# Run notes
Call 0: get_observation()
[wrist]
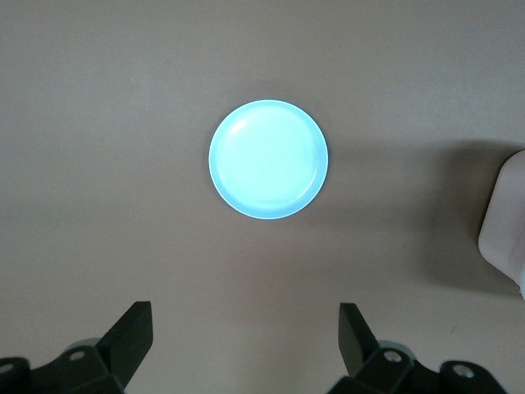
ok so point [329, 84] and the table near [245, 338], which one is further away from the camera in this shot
the table near [245, 338]

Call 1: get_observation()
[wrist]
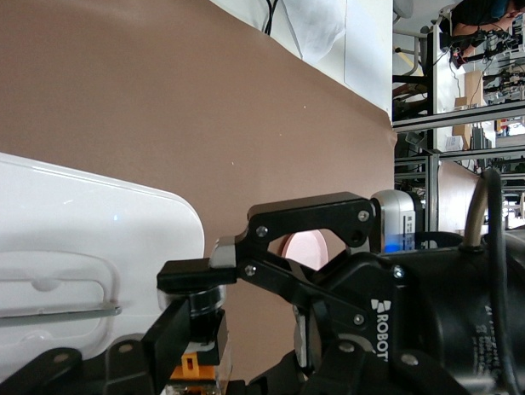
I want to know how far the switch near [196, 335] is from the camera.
148 millimetres

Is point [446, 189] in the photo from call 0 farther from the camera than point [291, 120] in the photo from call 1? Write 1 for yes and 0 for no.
0

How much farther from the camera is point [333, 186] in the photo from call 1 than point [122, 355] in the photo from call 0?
776 millimetres

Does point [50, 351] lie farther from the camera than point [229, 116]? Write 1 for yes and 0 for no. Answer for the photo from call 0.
1

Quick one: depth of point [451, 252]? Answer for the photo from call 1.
151 millimetres

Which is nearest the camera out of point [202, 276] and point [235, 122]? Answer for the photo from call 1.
point [202, 276]

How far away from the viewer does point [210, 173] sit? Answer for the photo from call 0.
519 millimetres

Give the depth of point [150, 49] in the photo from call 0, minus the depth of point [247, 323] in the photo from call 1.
-169 millimetres

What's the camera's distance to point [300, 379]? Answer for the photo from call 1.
158 millimetres

